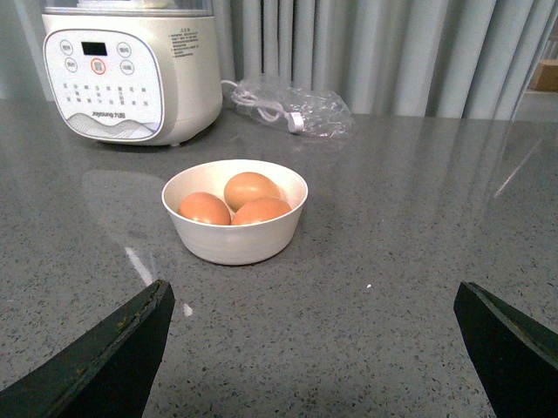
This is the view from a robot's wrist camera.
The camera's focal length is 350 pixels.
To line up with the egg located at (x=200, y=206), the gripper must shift left.
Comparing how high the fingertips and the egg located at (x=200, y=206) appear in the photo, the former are lower.
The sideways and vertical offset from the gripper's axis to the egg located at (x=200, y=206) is 7cm to the left and 6cm down.
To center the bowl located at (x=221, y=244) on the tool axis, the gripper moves 5cm to the left and 7cm down.
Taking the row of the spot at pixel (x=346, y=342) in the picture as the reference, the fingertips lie above it.
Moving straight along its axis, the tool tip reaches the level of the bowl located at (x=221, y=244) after 13cm.
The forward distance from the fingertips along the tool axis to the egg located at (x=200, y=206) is 16cm.
